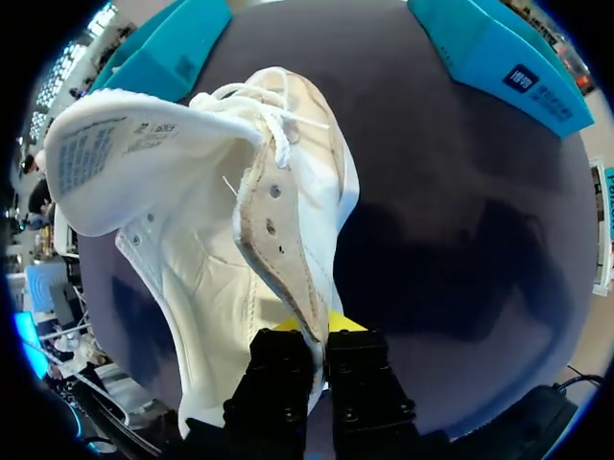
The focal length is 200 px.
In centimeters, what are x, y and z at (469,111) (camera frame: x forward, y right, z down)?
(18.0, 20.5, -17.0)

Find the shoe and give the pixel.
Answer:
(212,260)

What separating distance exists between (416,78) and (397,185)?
0.170 metres

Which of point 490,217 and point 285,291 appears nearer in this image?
point 285,291

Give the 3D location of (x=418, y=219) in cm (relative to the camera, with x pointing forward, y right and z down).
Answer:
(19.1, 10.1, -1.6)

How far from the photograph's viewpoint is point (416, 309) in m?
0.191

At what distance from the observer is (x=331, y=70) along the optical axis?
199 mm

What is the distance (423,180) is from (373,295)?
0.133 m

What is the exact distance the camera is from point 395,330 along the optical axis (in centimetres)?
19.3

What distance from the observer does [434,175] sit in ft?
0.618

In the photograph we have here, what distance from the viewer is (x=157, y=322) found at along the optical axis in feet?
0.751

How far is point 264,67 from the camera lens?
0.679 ft

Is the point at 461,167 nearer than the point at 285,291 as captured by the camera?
No

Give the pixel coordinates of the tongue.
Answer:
[116, 154]

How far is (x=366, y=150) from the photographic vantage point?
0.642 feet

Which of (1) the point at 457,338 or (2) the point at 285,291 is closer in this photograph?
(2) the point at 285,291

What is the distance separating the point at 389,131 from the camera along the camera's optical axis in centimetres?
19.3

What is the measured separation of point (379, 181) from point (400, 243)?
67mm

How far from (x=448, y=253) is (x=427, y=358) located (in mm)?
132
